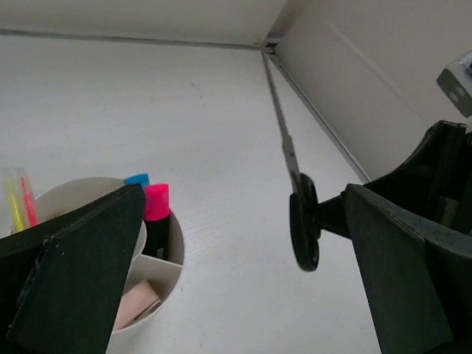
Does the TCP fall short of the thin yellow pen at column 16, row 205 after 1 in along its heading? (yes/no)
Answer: yes
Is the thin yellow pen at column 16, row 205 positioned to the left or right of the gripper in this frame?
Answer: left
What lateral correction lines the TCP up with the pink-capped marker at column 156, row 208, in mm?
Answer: left by 92 mm
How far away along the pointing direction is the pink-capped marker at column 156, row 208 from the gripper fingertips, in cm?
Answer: 8.3 cm
